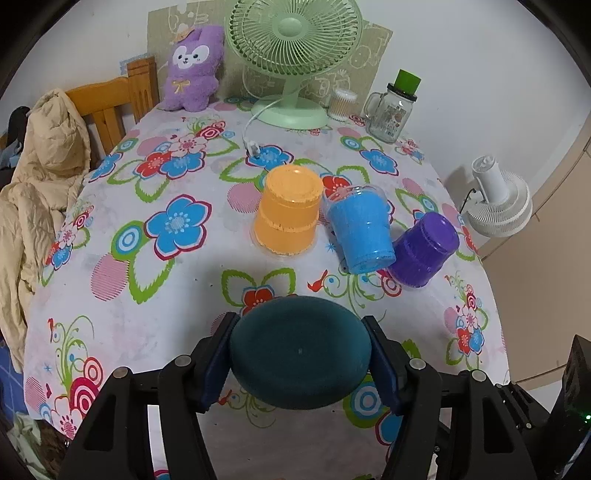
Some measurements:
1. Where should a robot be, left or right of the flowered cloth at pixel <154, 252>, to pull it away from the side edge of the picture it's nearest? Return JSON.
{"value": "right"}
2. Seen from the camera, in which direction would pushing the purple cup at pixel <425, 245> sideways first bring it nearer to the orange cup at pixel <286, 219>: left or right? Return JSON.
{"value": "left"}
3. If the orange cup at pixel <286, 219> were in the middle of the frame, which direction, right or left, would the camera turn to put the purple cup at pixel <425, 245> there instead? Return JSON.
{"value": "right"}
